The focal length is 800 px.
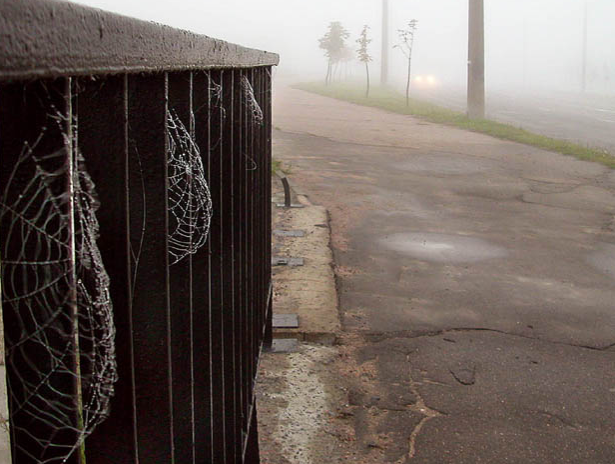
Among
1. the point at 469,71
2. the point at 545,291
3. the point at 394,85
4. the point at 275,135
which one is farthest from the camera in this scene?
the point at 394,85

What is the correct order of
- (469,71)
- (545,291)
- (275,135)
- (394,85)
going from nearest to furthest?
(545,291) < (275,135) < (469,71) < (394,85)

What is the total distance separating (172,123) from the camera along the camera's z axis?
1.18m

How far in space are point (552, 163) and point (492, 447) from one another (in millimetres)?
10466

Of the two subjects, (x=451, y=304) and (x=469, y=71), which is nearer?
(x=451, y=304)

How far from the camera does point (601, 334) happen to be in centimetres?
482

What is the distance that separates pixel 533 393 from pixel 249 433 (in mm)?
1807

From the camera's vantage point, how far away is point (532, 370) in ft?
13.7

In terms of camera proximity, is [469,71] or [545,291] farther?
[469,71]

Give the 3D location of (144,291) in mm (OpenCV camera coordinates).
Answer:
(-210, 76, 1027)

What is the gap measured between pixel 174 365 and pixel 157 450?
0.54 feet

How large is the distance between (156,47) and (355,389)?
10.3 ft

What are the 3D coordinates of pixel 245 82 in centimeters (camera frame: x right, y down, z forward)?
(-18, -42, 225)

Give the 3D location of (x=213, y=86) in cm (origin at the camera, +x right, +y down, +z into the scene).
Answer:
(-19, -29, 162)

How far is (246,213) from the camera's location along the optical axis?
7.64 feet

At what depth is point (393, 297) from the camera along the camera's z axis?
5323 millimetres

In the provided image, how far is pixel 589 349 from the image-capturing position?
456cm

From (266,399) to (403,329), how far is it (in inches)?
49.4

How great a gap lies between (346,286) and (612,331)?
67.4 inches

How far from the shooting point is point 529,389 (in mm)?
3936

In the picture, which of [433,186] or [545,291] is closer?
[545,291]

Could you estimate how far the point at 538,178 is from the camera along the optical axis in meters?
11.3

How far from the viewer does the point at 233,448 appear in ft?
6.46
